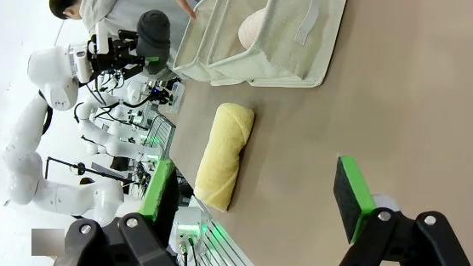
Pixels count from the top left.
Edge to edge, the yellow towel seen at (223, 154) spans 8 cm.
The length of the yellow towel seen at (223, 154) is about 21 cm.
